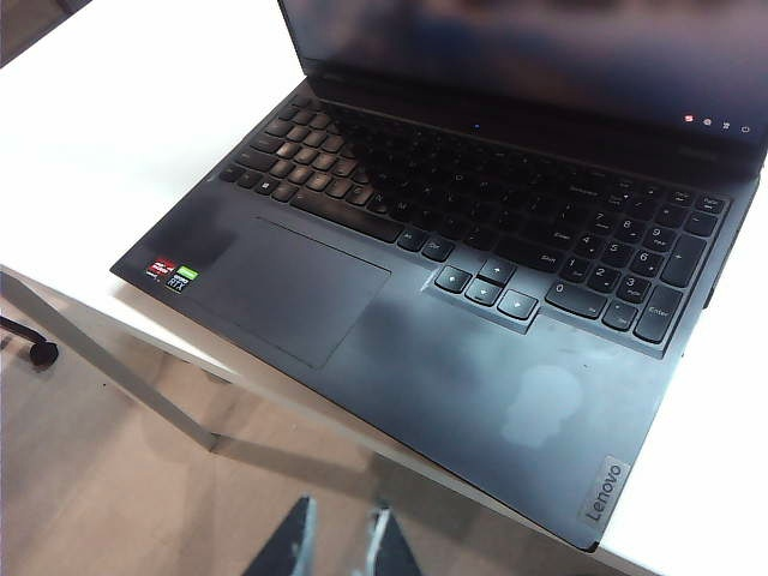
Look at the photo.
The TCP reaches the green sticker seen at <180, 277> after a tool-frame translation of 5.5 inches to the left, 4.3 inches down and 10.2 inches forward.
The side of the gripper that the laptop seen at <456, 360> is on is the right.
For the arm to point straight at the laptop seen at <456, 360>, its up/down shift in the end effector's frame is 4.1 inches down.
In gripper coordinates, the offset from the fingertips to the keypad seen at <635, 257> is 5.5 inches to the right, 2.5 inches down and 8.2 inches forward.
